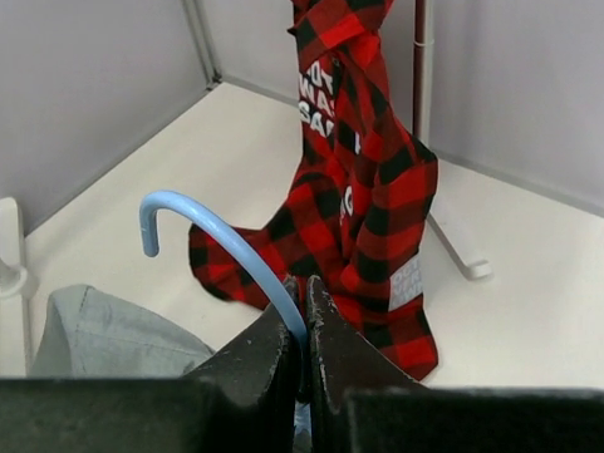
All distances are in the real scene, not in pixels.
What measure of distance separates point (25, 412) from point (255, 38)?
0.960 metres

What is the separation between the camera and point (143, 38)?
0.901m

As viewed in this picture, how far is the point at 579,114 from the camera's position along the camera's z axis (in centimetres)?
63.3

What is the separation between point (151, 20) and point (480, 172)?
644 millimetres

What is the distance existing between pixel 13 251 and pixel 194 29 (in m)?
0.534

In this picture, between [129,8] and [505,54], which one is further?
[129,8]

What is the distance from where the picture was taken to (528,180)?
0.745 m

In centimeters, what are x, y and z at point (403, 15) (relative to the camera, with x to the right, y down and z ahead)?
(14.1, -29.3, 67.2)

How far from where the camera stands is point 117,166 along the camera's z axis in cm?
87.9

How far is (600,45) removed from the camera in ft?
1.840

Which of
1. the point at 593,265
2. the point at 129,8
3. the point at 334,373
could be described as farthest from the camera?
the point at 129,8

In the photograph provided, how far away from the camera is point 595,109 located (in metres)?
0.615

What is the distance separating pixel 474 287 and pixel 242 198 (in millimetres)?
374

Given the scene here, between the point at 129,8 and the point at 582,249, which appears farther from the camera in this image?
the point at 129,8

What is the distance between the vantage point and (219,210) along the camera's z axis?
2.555ft

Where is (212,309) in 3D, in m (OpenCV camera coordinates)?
(-0.118, 0.110, 0.662)

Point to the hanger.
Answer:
(207, 229)

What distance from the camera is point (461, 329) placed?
0.601 metres
